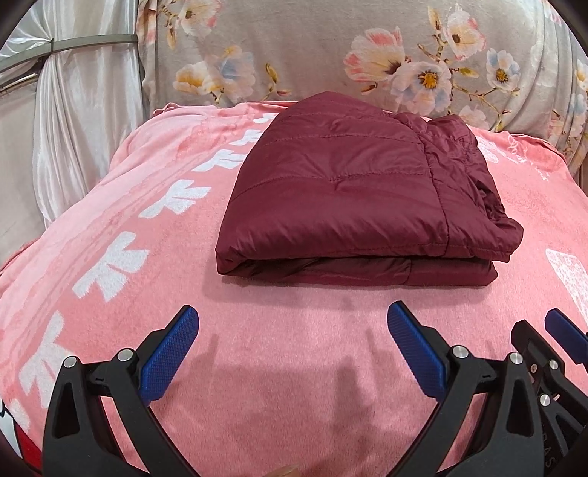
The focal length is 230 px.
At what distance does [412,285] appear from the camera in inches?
6.48

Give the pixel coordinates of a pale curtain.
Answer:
(65, 124)

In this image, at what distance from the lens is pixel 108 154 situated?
0.480m

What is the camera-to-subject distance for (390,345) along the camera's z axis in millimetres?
133

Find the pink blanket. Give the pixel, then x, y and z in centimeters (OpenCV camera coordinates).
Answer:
(291, 368), at (-0.1, 8.2, 13.0)

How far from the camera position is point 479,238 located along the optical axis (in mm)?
121

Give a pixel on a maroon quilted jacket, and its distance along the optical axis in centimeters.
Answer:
[351, 191], 15.1 centimeters

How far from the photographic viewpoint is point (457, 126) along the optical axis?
197mm

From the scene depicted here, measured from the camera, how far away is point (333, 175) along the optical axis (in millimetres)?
165

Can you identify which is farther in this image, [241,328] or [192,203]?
[192,203]

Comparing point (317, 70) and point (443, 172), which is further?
point (317, 70)

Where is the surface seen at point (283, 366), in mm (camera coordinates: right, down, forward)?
(-7, 82, 131)

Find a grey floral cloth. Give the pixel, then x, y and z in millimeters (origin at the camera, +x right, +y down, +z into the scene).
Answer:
(366, 48), at (199, -512, 443)

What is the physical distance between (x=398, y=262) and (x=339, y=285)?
49 mm

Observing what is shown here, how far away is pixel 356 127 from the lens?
203 millimetres

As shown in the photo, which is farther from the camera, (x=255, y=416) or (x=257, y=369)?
(x=257, y=369)

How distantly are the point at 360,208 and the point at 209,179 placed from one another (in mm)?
295

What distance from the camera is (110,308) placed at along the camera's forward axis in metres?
0.160

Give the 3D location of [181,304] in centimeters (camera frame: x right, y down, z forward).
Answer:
(-9.4, 5.5, 17.2)

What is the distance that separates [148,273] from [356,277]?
0.195m
